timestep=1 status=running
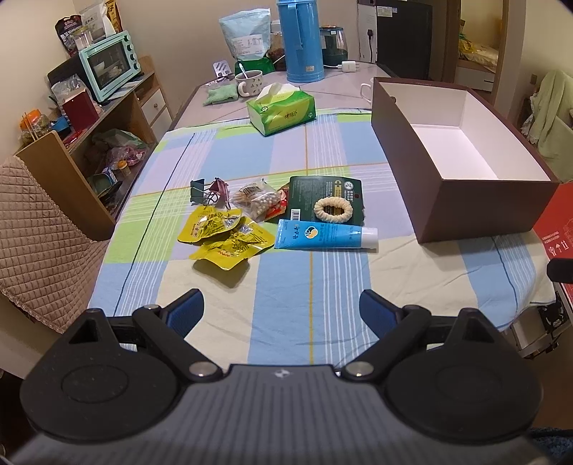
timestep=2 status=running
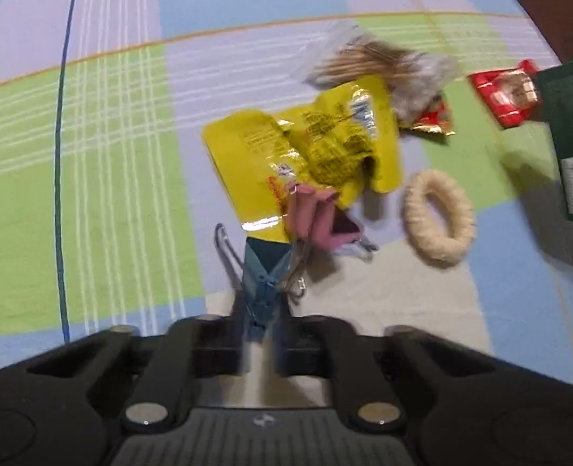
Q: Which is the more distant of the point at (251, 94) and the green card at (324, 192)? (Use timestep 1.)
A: The point at (251, 94).
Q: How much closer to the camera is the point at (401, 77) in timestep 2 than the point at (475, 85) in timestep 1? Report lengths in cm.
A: 205.7 cm.
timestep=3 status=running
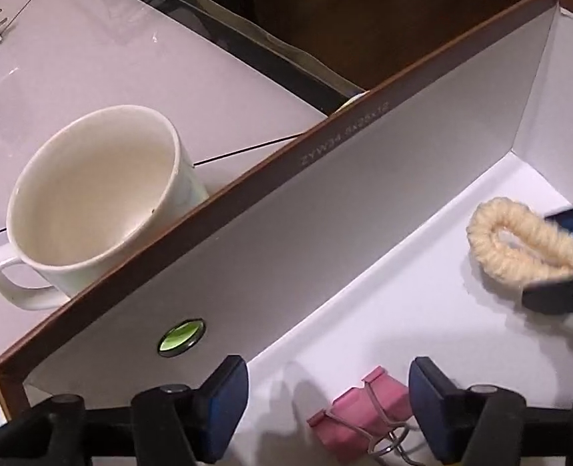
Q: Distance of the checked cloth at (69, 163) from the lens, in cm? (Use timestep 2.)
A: ~19.8 cm.
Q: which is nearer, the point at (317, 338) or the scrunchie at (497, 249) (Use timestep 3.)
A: The scrunchie at (497, 249).
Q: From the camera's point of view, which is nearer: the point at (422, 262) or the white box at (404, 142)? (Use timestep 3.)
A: The white box at (404, 142).
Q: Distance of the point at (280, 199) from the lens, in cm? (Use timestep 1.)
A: ~40.0 cm.
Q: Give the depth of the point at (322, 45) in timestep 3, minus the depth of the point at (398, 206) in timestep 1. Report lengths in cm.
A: 100.6 cm.
